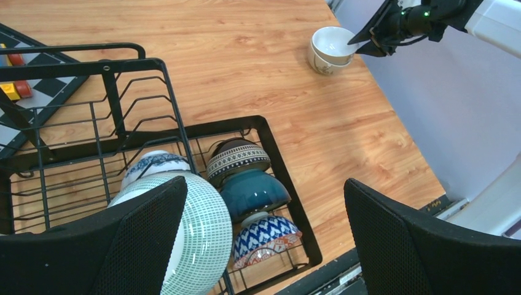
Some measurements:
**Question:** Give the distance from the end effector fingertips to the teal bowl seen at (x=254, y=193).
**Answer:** Approx. 9 inches

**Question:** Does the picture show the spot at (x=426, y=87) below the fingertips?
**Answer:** No

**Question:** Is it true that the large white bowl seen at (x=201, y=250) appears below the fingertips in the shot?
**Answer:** Yes

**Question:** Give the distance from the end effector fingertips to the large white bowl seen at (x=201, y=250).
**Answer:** Approx. 3 inches

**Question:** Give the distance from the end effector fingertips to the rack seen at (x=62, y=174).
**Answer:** Approx. 17 inches

